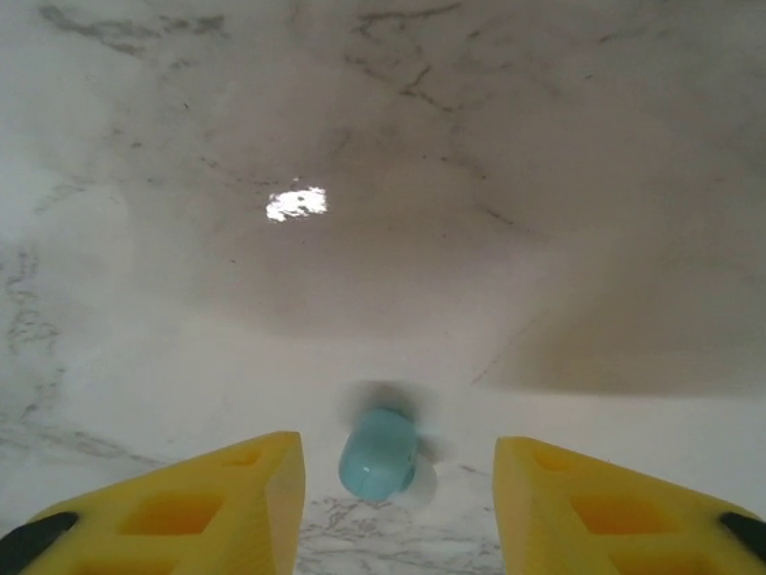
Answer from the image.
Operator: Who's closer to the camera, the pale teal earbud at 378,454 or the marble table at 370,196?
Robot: the marble table
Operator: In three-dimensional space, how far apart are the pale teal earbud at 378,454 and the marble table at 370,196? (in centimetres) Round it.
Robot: approximately 5 centimetres
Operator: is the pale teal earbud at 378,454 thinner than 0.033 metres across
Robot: yep
